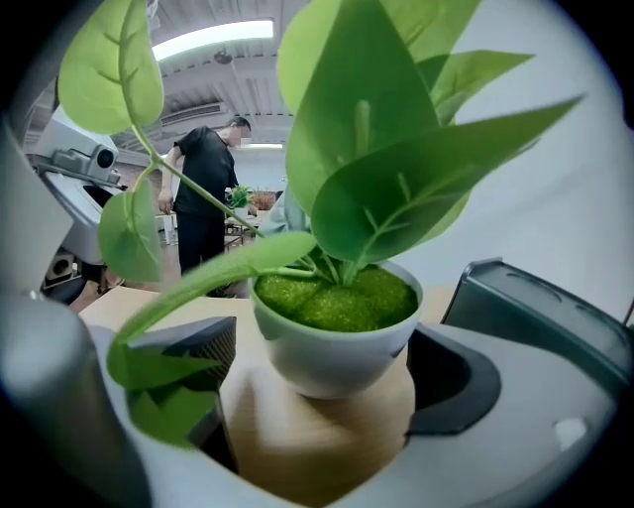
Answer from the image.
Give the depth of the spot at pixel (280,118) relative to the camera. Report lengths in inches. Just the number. 103.6
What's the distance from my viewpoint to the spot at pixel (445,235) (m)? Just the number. 0.553
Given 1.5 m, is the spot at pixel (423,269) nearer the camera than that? yes
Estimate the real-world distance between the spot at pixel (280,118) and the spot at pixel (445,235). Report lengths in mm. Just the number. 3791
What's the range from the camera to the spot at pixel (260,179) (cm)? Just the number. 410.5
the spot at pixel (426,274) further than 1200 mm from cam no
